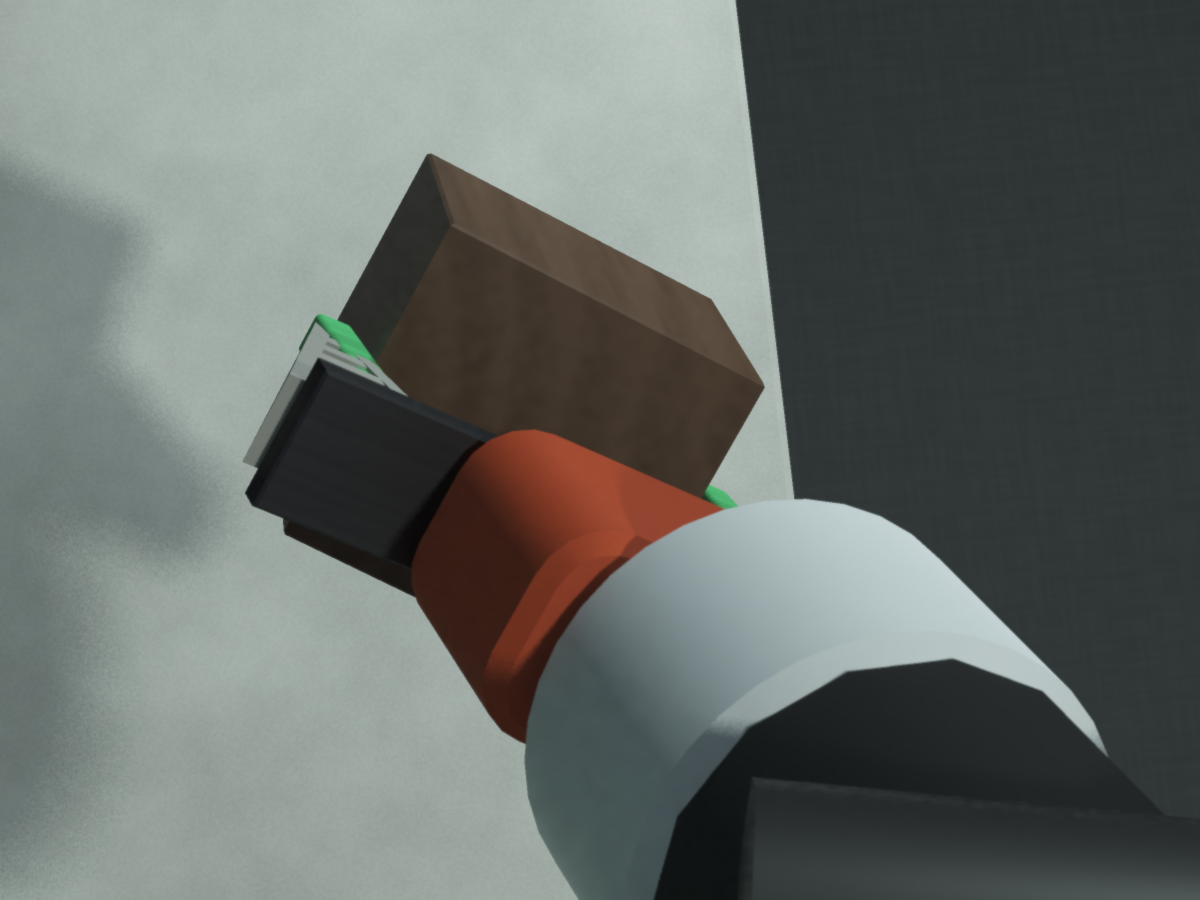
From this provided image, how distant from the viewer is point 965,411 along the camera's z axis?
1634 mm

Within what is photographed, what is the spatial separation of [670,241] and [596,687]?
0.441 m

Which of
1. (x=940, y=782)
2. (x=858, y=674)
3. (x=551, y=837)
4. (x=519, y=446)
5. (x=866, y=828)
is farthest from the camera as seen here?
(x=519, y=446)

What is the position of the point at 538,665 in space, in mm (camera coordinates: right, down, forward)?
(-9, 30, 456)

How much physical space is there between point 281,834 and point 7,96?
215mm

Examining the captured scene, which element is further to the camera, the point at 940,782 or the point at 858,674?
the point at 858,674

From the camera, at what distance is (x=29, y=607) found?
0.844 metres

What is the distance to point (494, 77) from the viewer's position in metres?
0.882

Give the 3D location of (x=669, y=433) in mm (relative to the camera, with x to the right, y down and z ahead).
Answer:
(12, -3, 548)

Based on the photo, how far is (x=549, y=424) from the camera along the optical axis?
545 millimetres

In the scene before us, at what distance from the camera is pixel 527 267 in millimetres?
537

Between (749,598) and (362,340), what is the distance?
15.0 cm

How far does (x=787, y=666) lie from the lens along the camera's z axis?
0.413 metres

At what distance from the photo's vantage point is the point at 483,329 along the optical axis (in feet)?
1.769

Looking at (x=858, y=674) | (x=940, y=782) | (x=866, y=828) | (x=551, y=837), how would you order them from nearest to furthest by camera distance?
(x=866, y=828), (x=940, y=782), (x=858, y=674), (x=551, y=837)

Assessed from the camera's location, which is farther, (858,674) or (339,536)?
(339,536)

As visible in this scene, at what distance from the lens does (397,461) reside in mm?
485

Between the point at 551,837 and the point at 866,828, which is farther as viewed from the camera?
the point at 551,837

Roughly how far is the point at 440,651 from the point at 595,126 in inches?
5.88

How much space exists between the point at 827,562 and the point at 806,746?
39 millimetres

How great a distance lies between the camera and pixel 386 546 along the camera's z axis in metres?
0.490

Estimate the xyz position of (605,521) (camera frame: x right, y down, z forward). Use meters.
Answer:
(0.001, 0.010, 0.457)

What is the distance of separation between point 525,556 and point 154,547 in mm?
404
